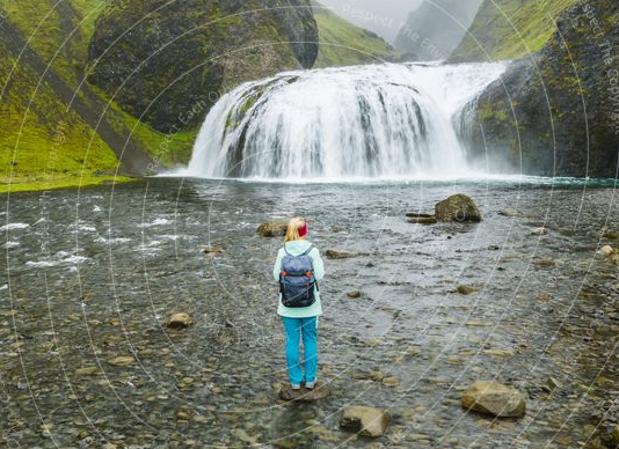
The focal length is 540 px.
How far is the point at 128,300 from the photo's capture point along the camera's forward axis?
1420 centimetres

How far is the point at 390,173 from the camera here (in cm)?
5482

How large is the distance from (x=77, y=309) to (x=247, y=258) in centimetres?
676

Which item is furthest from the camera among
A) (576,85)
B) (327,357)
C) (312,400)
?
(576,85)

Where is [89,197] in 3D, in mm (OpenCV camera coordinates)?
(-16415, -2024, 39969)

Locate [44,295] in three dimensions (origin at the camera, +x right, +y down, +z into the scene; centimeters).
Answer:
(-730, 196, 1454)

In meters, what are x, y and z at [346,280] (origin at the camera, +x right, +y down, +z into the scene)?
(1.06, 1.68, 16.13)

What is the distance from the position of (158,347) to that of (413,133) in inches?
1930

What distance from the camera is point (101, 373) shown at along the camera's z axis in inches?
377

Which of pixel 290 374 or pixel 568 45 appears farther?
pixel 568 45

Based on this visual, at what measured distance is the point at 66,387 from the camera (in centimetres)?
899

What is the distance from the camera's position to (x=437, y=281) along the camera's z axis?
52.1 feet

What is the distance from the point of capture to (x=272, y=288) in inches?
601

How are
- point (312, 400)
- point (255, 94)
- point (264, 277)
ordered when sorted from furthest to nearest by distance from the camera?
point (255, 94)
point (264, 277)
point (312, 400)

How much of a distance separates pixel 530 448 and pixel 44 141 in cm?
7755

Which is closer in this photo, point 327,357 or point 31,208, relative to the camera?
point 327,357

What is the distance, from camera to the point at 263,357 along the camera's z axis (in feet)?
34.2

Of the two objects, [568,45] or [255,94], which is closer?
[568,45]

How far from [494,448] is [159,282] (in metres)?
11.3

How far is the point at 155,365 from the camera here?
32.7 feet

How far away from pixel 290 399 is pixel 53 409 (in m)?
3.72

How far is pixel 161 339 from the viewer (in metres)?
11.3

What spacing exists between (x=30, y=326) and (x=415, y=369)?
28.3 feet
